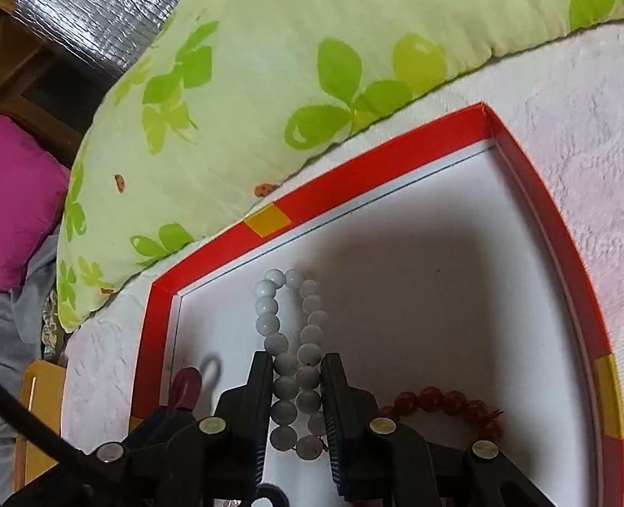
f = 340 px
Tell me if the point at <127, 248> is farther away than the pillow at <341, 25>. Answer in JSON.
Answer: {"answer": true}
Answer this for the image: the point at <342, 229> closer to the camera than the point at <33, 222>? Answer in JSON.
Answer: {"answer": true}
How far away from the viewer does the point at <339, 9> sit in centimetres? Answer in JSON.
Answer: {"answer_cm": 16.4}
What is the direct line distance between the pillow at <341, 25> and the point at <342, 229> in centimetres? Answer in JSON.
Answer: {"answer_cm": 12.5}
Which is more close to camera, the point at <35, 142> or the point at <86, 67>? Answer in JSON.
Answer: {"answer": "point at <35, 142>"}
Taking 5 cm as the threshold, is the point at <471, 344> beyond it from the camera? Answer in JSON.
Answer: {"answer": true}
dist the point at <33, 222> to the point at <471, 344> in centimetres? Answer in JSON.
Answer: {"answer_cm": 81.4}
